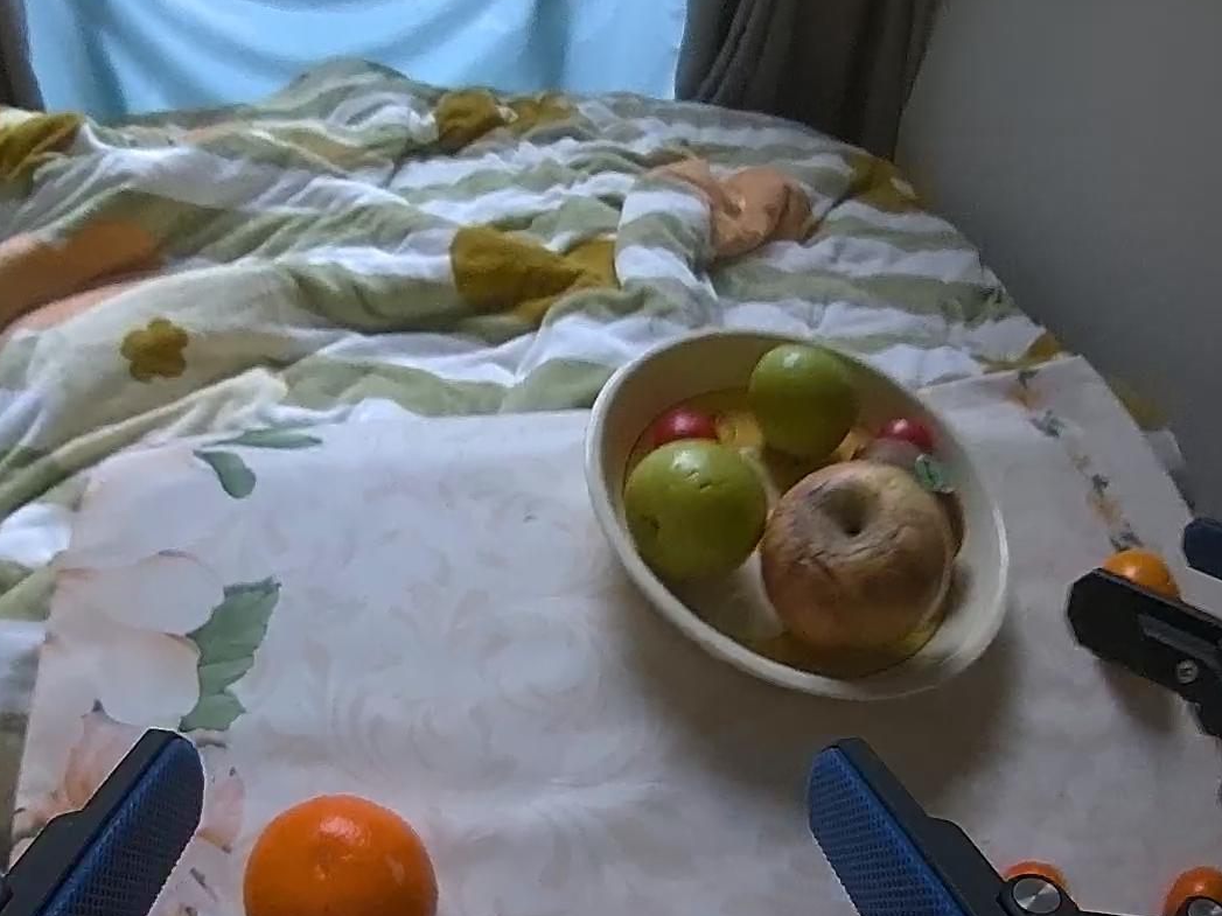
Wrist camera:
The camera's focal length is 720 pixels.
Question: The green apple at (691, 496) from the white bowl at (660, 379), distance?
Answer: 9.7 centimeters.

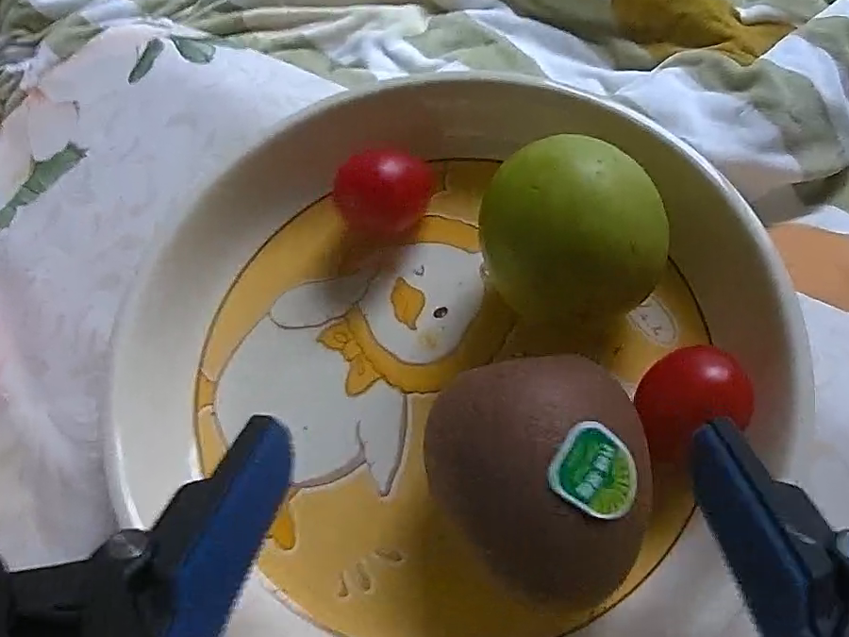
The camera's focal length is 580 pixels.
Question: The brown kiwi at (497, 426) from the small green fruit at (571, 212), distance?
Answer: 5.5 centimeters.

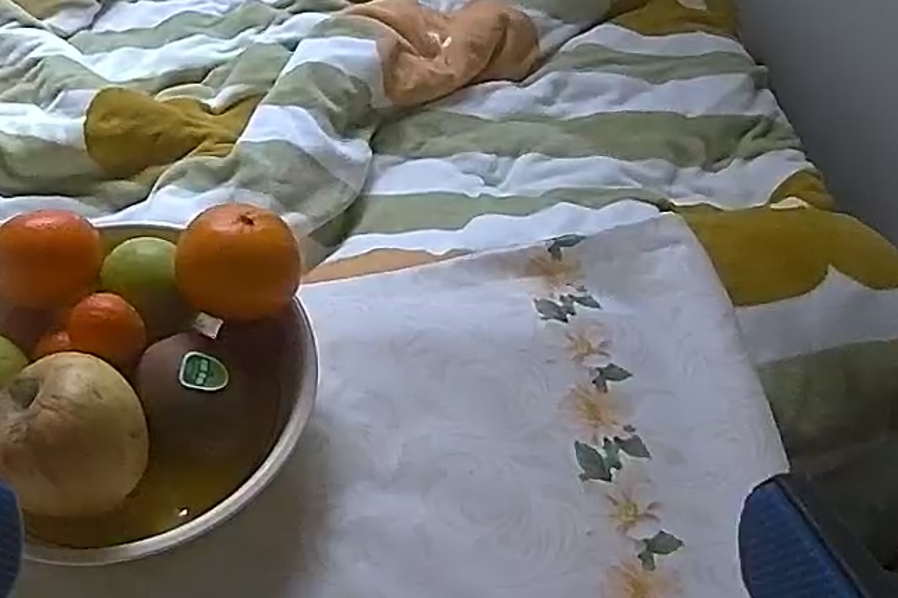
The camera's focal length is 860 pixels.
Question: The larger orange at (236, 264) from the bowl at (181, 496), distance?
Answer: 10.6 centimeters.

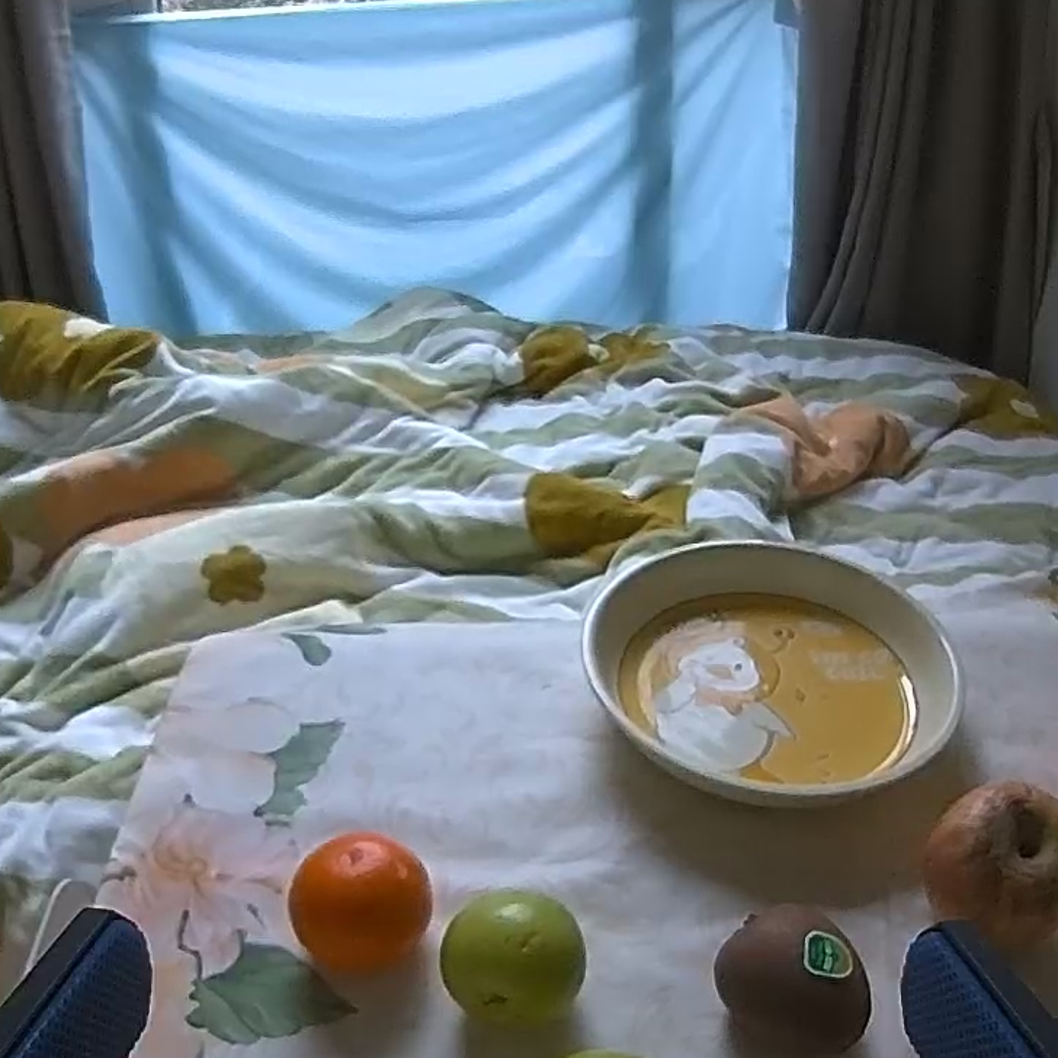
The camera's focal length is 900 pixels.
Question: The bowl at (757, 689) from the orange at (362, 893), distance?
Answer: 24.0 centimeters.

